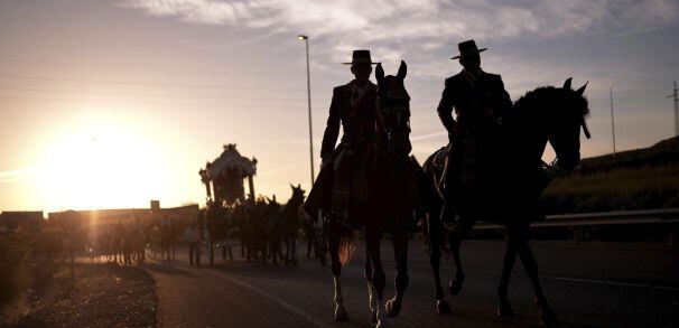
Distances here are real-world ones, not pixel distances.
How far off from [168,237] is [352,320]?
33.8 metres

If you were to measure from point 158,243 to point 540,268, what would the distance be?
108 ft

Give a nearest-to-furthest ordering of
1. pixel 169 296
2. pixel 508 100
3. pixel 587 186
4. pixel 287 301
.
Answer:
pixel 508 100 < pixel 287 301 < pixel 169 296 < pixel 587 186

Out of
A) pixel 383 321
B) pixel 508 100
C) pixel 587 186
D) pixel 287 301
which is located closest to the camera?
pixel 383 321

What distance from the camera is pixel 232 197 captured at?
37.0 meters

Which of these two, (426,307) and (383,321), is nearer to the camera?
(383,321)

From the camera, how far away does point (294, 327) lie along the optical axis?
783 centimetres

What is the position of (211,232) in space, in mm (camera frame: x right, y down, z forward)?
(-5845, 3113, 31745)

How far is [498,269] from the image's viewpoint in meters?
14.6

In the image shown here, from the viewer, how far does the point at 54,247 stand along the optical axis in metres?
51.1

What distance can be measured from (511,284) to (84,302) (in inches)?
381

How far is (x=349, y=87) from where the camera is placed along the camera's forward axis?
8034mm

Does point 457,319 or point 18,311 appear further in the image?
point 18,311

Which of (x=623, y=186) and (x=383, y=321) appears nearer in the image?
(x=383, y=321)

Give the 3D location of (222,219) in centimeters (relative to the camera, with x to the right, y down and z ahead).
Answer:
(-536, 256, 3184)

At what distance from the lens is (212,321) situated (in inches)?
353

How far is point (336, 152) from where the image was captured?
7.99 meters

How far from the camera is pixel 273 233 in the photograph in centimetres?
2520

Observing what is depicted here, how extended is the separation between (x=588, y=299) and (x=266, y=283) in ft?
25.9

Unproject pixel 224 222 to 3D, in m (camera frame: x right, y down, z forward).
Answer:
(-5.23, 2.65, 31.73)

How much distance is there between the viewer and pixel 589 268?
13.2 meters

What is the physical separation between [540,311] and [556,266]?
691 cm

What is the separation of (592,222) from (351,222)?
1643 cm
